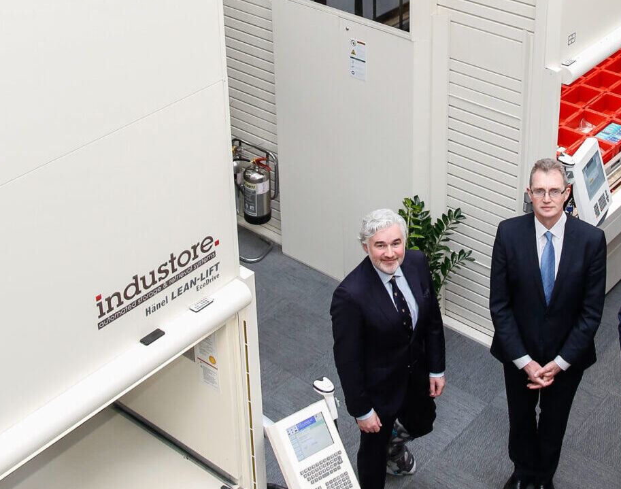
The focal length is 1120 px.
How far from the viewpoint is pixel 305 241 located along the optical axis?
6.49 m

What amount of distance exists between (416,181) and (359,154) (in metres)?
0.38

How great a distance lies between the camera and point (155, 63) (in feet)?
9.26

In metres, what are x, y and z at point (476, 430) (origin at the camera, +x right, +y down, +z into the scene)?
(0.79, 0.88, 5.32)

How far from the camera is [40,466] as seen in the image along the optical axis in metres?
3.92

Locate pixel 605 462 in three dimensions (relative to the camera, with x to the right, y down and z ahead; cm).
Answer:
(135, 99, 509)

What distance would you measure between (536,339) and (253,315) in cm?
145

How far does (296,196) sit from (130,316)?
11.0 ft

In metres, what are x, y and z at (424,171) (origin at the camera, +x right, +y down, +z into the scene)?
(0.58, -0.38, 5.69)

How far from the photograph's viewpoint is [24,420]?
2.88m

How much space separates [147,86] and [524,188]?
9.52 feet

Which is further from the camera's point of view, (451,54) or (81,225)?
(451,54)

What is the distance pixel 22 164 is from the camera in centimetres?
259

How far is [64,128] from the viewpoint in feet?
8.73

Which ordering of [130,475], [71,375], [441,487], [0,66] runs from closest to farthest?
[0,66]
[71,375]
[130,475]
[441,487]

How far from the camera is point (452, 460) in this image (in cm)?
516

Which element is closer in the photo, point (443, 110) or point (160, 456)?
point (160, 456)

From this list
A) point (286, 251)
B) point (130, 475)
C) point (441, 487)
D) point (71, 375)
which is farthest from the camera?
point (286, 251)

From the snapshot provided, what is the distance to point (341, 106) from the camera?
230 inches

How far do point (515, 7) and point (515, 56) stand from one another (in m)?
0.23

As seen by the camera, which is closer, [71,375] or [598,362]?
[71,375]

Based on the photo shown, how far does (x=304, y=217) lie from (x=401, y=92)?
3.94 ft

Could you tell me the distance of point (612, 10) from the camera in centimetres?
519
